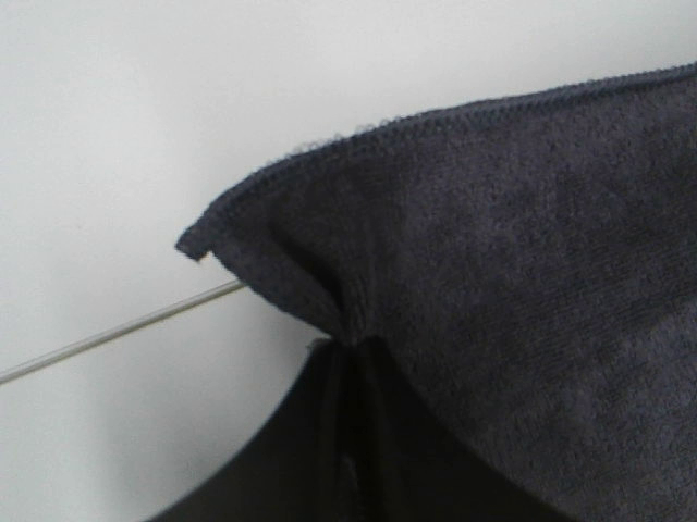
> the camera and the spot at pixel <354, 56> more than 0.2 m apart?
Yes.
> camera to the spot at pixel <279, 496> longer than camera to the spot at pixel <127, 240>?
No.
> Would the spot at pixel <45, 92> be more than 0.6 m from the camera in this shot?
No.
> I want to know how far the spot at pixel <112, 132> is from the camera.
0.244 m.
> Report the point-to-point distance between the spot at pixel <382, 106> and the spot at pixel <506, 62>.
0.067 m.
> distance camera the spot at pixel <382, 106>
0.254 m.
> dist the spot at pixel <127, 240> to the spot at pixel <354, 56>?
0.137 m.
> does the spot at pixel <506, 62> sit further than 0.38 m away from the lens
No.
